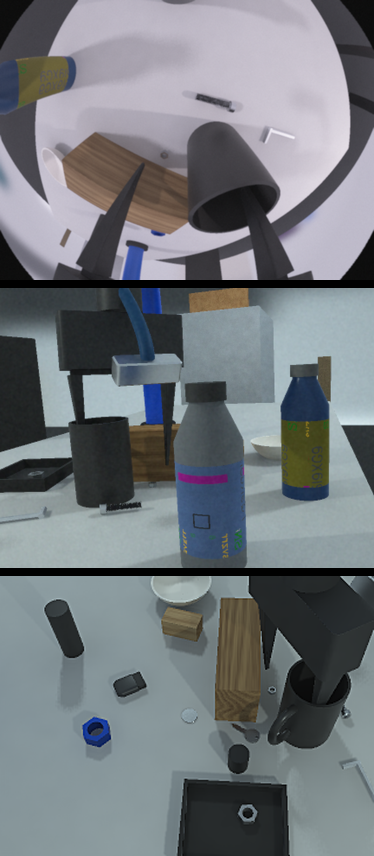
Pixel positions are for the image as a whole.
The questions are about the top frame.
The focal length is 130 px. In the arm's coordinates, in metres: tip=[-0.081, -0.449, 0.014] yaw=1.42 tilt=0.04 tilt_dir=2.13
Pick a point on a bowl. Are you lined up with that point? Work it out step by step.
Bowl: at (53, 163)
Spot straight below the gripper: (188, 152)
Offset right in the picture: about -0.289 m
Offset up in the picture: about -0.038 m
Picture right, in the arm's axes = (cos(yaw), sin(yaw)) = (cos(1.42), sin(1.42)) = (0.150, 0.989)
Picture up, in the arm's axes = (-sin(yaw), cos(yaw)) = (-0.989, 0.150)
Move = offset right * picture right + offset up * picture up = -0.289 * (0.150, 0.989) + (-0.038) * (-0.989, 0.150) = (-0.006, -0.292) m
Target = tip + move = (-0.081, -0.449) + (-0.006, -0.292) = (-0.087, -0.741) m
Distance to move = sqrt((-0.006)^2 + (-0.292)^2) = 0.292 m
Lined up (within 0.02 m)? 0.292 >= 0.02, so no
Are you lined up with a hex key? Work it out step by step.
Hex key: at (276, 132)
Spot straight below the gripper: (188, 152)
Offset right in the picture: about 0.119 m
Offset up in the picture: about 0.034 m
Picture right, in the arm's axes = (cos(yaw), sin(yaw)) = (cos(1.42), sin(1.42)) = (0.150, 0.989)
Picture up, in the arm's axes = (-sin(yaw), cos(yaw)) = (-0.989, 0.150)
Move = offset right * picture right + offset up * picture up = 0.119 * (0.150, 0.989) + 0.034 * (-0.989, 0.150) = (-0.016, 0.123) m
Target = tip + move = (-0.081, -0.449) + (-0.016, 0.123) = (-0.097, -0.326) m
Distance to move = sqrt((-0.016)^2 + 0.123^2) = 0.124 m
Lined up (within 0.02 m)? 0.124 >= 0.02, so no
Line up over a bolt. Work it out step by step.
Bolt: at (217, 102)
Spot straight below the gripper: (188, 152)
Offset right in the picture: about 0.028 m
Offset up in the picture: about 0.066 m
Picture right, in the arm's axes = (cos(yaw), sin(yaw)) = (cos(1.42), sin(1.42)) = (0.150, 0.989)
Picture up, in the arm's axes = (-sin(yaw), cos(yaw)) = (-0.989, 0.150)
Move = offset right * picture right + offset up * picture up = 0.028 * (0.150, 0.989) + 0.066 * (-0.989, 0.150) = (-0.061, 0.038) m
Target = tip + move = (-0.081, -0.449) + (-0.061, 0.038) = (-0.142, -0.411) m
Distance to move = sqrt((-0.061)^2 + 0.038^2) = 0.072 m
Lined up already (within 0.02 m)? 0.072 >= 0.02, so no
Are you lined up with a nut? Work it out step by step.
Nut: at (163, 156)
Spot straight below the gripper: (188, 152)
Offset right in the picture: about -0.031 m
Offset up in the picture: about -0.005 m
Picture right, in the arm's axes = (cos(yaw), sin(yaw)) = (cos(1.42), sin(1.42)) = (0.150, 0.989)
Picture up, in the arm's axes = (-sin(yaw), cos(yaw)) = (-0.989, 0.150)
Move = offset right * picture right + offset up * picture up = -0.031 * (0.150, 0.989) + (-0.005) * (-0.989, 0.150) = (0.000, -0.031) m
Target = tip + move = (-0.081, -0.449) + (0.000, -0.031) = (-0.081, -0.480) m
Distance to move = sqrt(0.000^2 + (-0.031)^2) = 0.031 m
Lined up (within 0.02 m)? 0.031 >= 0.02, so no
